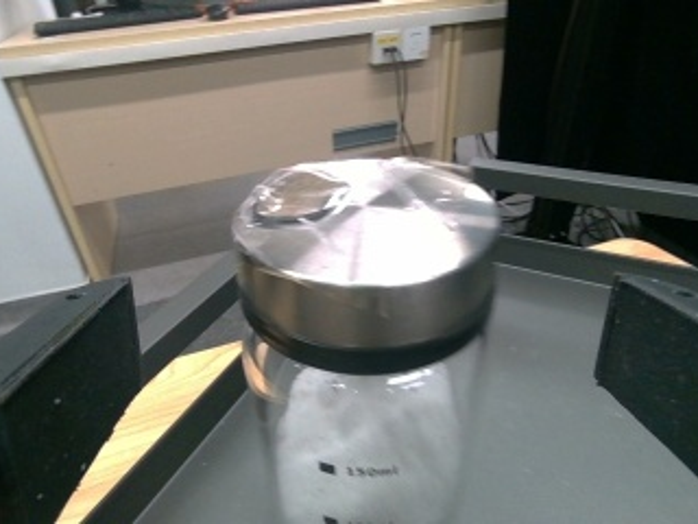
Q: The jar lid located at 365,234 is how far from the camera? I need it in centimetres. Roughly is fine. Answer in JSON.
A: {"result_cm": 9}
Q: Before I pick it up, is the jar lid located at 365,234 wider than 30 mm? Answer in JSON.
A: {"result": true}
